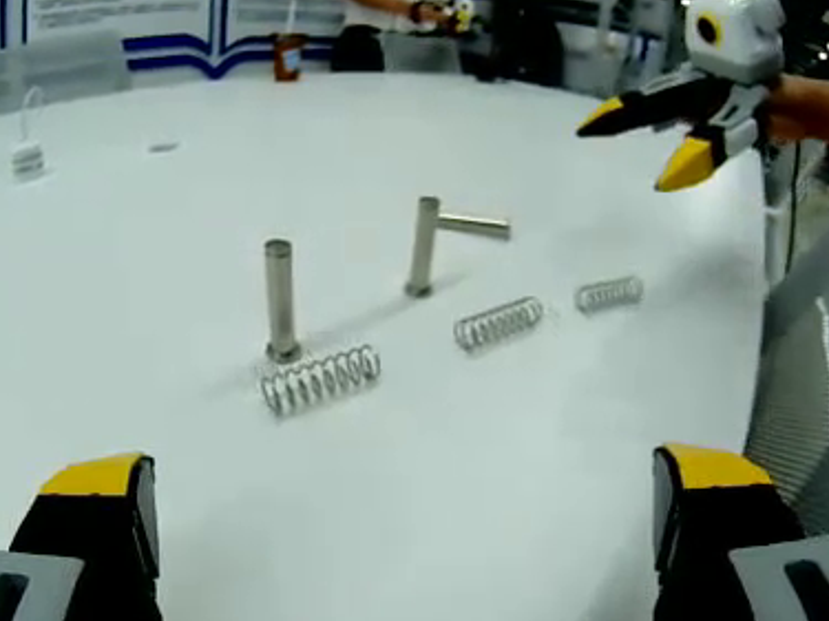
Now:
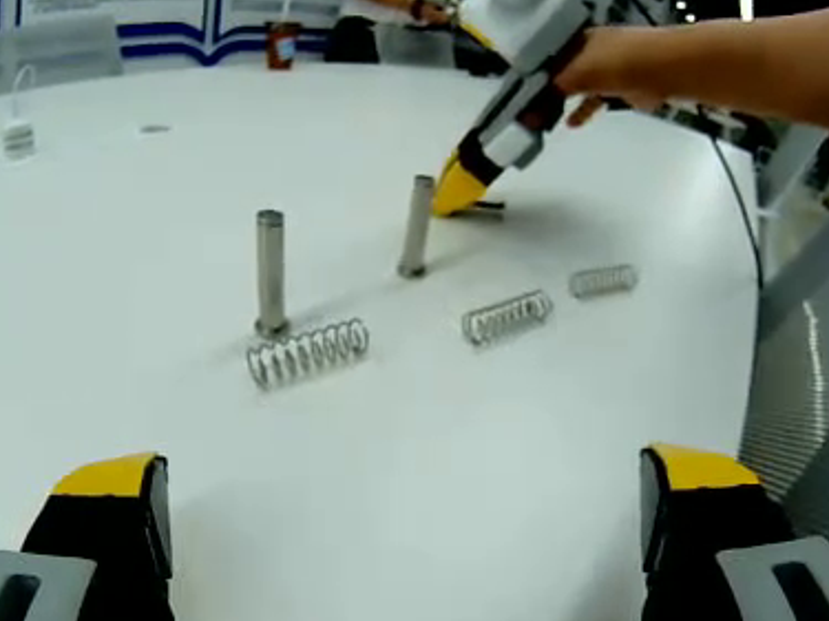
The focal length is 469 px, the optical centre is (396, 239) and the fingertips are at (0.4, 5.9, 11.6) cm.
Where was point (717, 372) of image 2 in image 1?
[722, 380]
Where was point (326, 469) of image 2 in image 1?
[336, 490]
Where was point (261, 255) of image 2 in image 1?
[270, 283]
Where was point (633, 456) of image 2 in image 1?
[646, 456]
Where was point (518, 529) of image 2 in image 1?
[526, 541]
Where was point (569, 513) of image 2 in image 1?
[577, 525]
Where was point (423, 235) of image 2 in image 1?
[429, 254]
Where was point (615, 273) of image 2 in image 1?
[621, 286]
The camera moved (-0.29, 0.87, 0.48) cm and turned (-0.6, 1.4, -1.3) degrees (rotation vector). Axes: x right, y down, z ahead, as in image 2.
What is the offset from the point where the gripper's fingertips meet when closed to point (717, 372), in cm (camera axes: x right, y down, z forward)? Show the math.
Match in image 1: (722, 380)
Lens distortion: too large to triangulate
Depth by eye ≈ 21.1 cm
Right of the camera ≈ 18.0 cm
Down from the camera ≈ 7.5 cm
Offset = (right, down, depth) - fingertips = (18.0, 7.5, 21.1) - (0.4, 5.9, 11.6) = (17.6, 1.6, 9.5) cm
Between the fingers? no
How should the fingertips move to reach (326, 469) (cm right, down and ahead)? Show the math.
Match in image 1: (336, 490)
Lens distortion: too large to triangulate
Depth by eye ≈ 14.5 cm
Right of the camera ≈ -2.4 cm
Down from the camera ≈ 7.8 cm
Offset = (right, down, depth) - fingertips = (-2.4, 7.8, 14.5) - (0.4, 5.9, 11.6) = (-2.8, 1.9, 2.9) cm
Between the fingers? no
